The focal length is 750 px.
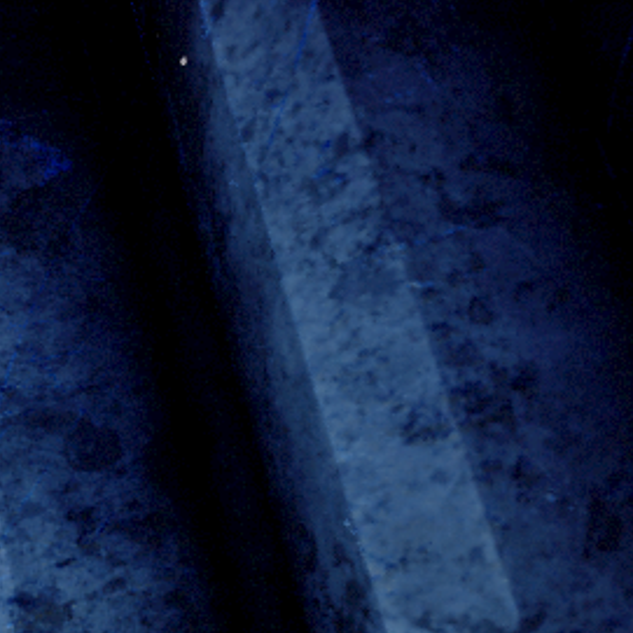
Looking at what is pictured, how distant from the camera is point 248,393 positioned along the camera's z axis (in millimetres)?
782

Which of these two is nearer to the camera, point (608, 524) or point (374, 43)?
point (608, 524)

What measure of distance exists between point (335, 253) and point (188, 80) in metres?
0.30

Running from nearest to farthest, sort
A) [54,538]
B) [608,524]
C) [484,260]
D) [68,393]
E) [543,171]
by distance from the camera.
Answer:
[608,524], [484,260], [543,171], [54,538], [68,393]

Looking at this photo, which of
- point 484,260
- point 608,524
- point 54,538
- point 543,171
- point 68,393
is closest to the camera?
point 608,524

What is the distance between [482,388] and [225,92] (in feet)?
1.16

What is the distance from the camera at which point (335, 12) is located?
0.66m

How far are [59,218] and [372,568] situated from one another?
1.89 ft

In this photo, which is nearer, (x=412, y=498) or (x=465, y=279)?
(x=412, y=498)

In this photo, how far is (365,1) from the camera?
675mm

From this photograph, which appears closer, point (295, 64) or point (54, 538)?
point (295, 64)

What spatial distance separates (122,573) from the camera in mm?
768

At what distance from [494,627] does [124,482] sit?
448 mm

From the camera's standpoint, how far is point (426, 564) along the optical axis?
543 mm

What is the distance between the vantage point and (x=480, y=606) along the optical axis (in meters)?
0.52

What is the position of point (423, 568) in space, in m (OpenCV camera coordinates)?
(0.08, 0.19, 0.54)

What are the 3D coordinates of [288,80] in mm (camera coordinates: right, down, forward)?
(-24, -193, 664)

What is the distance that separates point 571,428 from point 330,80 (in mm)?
340

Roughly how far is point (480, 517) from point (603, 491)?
0.10m

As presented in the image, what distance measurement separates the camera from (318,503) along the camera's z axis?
643 millimetres

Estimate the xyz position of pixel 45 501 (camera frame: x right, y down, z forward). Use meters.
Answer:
(-0.29, 0.20, 0.78)

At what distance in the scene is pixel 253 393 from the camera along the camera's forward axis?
77 centimetres

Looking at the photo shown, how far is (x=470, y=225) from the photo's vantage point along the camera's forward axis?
2.03ft
